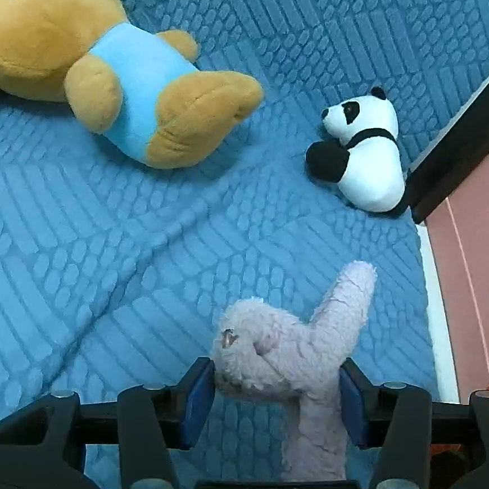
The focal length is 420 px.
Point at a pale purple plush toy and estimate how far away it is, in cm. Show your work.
Pixel: (290, 344)
Opposite edges: (210, 353), (340, 373)
Size in pixels = √((340 − 210)² + (373 − 353)²) = 132 px
Real size ≈ 4.5 cm
Depth = focal length × real size ÷ size in pixels = 420 × 4.5 ÷ 132 = 14.3 cm
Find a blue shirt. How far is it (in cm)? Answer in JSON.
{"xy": [142, 78], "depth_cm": 22.3}
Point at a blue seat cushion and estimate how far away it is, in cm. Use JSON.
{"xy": [25, 261], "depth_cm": 20.0}
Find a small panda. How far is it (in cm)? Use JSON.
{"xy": [363, 147], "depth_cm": 32.5}
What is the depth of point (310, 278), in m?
0.288
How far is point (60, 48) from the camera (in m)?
0.208
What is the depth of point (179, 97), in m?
0.219
